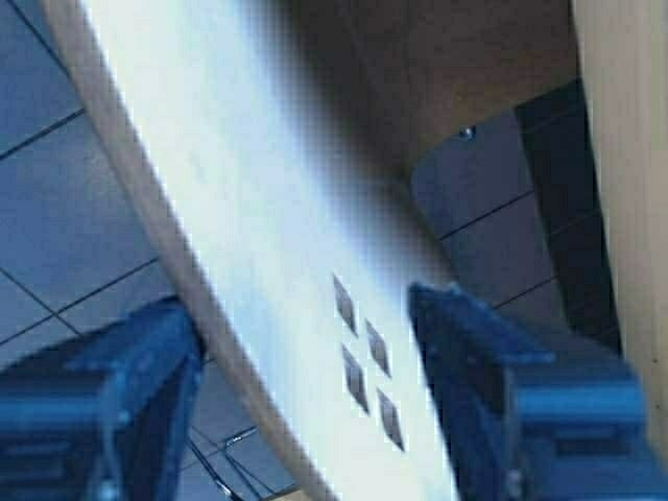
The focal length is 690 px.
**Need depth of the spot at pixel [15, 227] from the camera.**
About 1.021 m

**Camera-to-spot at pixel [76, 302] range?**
About 1.126 m

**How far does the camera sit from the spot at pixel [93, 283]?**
About 1.120 m

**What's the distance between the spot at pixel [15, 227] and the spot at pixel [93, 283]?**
About 0.154 m

